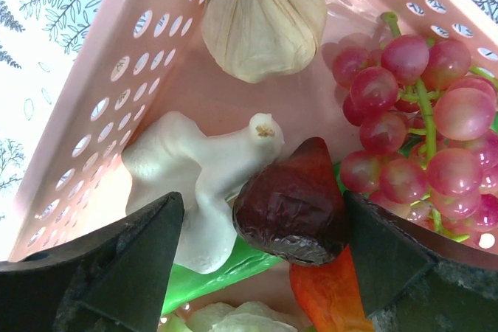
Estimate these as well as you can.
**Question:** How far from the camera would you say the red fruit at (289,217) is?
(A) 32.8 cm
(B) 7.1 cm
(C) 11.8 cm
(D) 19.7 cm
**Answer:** C

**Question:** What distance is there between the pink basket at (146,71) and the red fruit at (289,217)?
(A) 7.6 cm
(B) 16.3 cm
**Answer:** A

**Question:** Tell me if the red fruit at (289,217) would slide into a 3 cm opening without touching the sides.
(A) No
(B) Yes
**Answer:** A

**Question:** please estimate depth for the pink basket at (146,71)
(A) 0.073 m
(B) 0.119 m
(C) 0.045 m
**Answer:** B

